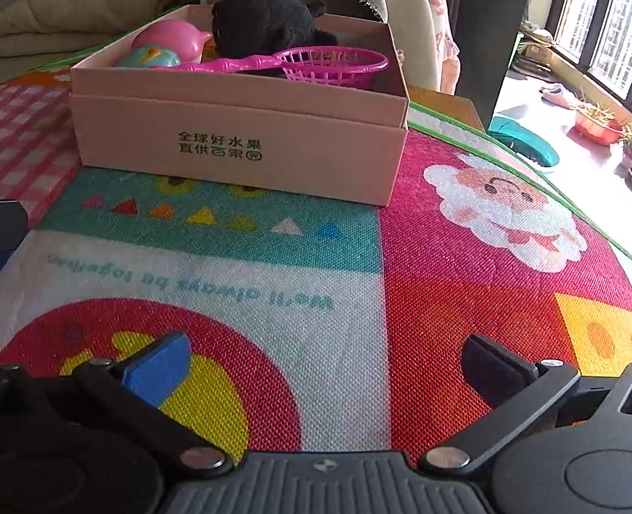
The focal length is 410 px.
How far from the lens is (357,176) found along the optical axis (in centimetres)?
22.8

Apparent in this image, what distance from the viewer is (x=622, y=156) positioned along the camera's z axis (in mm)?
1706

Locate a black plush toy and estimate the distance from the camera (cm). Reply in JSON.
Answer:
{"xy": [264, 18], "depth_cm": 25.9}

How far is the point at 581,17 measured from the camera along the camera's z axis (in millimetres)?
2391

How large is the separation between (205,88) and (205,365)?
0.457ft

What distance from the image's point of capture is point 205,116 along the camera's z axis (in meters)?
0.210

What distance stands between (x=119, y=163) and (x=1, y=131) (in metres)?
0.156

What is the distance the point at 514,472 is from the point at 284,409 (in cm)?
10.6

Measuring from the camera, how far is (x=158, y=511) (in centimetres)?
4.5

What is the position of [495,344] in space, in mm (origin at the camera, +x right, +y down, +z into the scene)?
(54, 27, 116)

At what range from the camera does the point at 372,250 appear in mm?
213

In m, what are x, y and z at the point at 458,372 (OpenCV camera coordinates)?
(0.060, 0.049, 0.164)

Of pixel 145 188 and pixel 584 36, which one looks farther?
pixel 584 36

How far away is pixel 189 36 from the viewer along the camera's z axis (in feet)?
0.756

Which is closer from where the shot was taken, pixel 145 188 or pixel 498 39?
pixel 145 188

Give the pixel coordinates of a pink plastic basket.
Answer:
(331,66)

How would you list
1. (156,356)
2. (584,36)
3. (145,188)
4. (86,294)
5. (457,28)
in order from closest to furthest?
(156,356)
(86,294)
(145,188)
(457,28)
(584,36)

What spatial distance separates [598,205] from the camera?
1.353 m

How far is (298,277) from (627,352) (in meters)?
0.190
